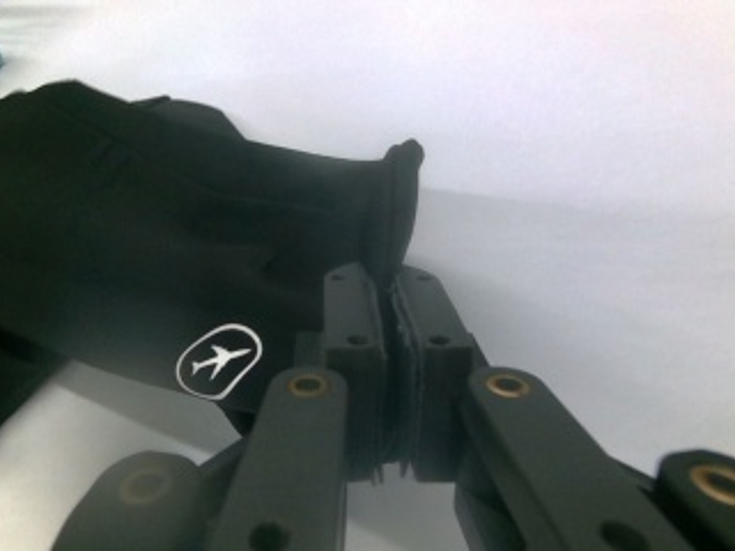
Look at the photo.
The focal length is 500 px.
Input: What is the depth value of the small white aeroplane logo at x=219, y=359 in centimetres? Roughly is fine. Don't use digits.
Output: Fourteen centimetres.
Input: Roughly how far is the small white aeroplane logo at x=219, y=359 from the spot at x=315, y=281 in the actual scene in centimetres? Roughly is fine. Don't use digits.
Output: Four centimetres.
Input: From the camera, how far is the spot at x=492, y=239 in centimetres? Roughly is fine. Don't use digits.
Output: Seventeen centimetres.
Input: distance camera the spot at x=343, y=136
(in centimetres) Roughly is fine. Don't use digits.
Output: Twenty-two centimetres.
Input: Depth order question: does the spot at x=556, y=329 come after the spot at x=58, y=67 going away from the camera?
Output: No.
Input: What depth would a depth sensor at the camera report for the spot at x=125, y=249 in centimetres? Roughly is fine. Don't use digits.
Output: Seventeen centimetres.
Input: Does the spot at x=315, y=281 lie beyond 30 centimetres of the camera?
Output: No.
